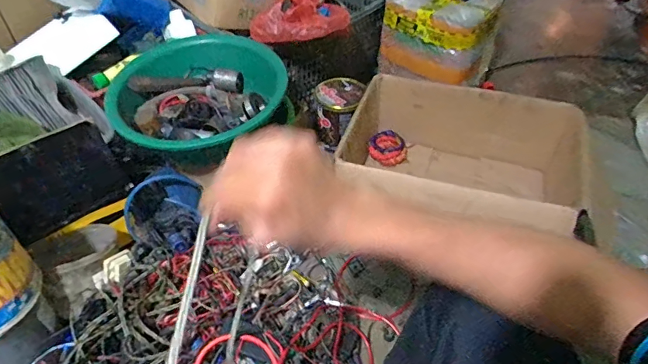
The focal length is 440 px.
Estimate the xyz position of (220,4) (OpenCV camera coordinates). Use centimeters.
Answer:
(-25.0, -43.2, 107.7)

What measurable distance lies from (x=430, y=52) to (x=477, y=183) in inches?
14.73

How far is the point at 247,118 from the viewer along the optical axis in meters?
0.926

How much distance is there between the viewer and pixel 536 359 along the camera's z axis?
14.65 inches

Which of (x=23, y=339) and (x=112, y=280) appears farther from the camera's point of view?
(x=112, y=280)

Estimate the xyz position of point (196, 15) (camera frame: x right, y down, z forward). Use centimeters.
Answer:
(-32.3, -42.1, 112.2)

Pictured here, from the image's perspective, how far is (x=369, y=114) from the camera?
115.4 centimetres

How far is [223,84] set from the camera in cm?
102.9

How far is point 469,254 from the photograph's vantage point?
1.189 ft

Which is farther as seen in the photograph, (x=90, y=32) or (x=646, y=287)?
(x=90, y=32)

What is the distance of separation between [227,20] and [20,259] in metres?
0.689

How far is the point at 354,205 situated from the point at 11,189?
755mm

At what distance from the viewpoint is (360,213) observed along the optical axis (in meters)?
0.362

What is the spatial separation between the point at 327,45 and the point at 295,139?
0.923m

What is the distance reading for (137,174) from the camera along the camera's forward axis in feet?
3.127

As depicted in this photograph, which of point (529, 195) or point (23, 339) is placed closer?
point (23, 339)

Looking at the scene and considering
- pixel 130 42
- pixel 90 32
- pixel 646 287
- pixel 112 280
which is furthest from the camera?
pixel 130 42

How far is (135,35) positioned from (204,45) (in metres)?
0.211

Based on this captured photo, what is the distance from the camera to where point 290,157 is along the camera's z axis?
343 mm

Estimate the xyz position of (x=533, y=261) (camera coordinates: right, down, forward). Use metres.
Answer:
(0.167, 0.063, 0.349)

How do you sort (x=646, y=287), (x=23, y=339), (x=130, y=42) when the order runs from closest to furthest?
(x=646, y=287) < (x=23, y=339) < (x=130, y=42)

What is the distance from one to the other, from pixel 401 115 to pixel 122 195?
2.390ft

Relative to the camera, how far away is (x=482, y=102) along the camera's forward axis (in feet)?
3.440
